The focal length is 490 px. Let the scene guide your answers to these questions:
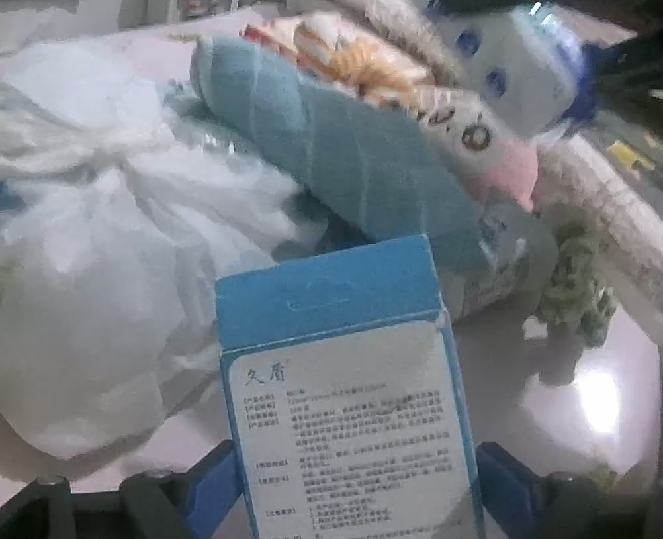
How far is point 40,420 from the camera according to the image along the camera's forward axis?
0.545 ft

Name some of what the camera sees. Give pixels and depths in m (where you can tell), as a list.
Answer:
- pink plush toy [512,173]
- blue towel [347,163]: 0.251 m
- blue box [347,414]: 0.119 m
- white plastic bag [91,279]: 0.161 m
- pink table [587,385]: 0.264 m

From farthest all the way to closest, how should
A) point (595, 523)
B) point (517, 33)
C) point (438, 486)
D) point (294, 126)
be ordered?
point (294, 126) > point (517, 33) > point (438, 486) > point (595, 523)

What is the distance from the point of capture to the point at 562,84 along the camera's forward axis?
0.19 m

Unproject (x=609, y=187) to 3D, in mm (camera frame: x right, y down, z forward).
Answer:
(210, -68, 329)

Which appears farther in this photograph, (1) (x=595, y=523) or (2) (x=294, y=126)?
(2) (x=294, y=126)

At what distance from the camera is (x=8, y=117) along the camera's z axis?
0.596 feet

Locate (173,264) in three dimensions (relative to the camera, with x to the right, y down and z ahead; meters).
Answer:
(-0.061, -0.003, 0.183)

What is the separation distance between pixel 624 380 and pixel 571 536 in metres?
0.26

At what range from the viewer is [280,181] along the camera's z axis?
0.24 m

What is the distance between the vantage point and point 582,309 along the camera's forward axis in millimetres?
264

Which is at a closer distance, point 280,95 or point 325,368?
point 325,368

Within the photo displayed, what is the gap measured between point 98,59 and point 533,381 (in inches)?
11.90

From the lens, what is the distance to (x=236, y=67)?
245 mm

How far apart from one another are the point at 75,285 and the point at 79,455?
82 millimetres

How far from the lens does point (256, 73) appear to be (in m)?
0.25

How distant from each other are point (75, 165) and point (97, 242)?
42mm

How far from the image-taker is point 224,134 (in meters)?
0.24
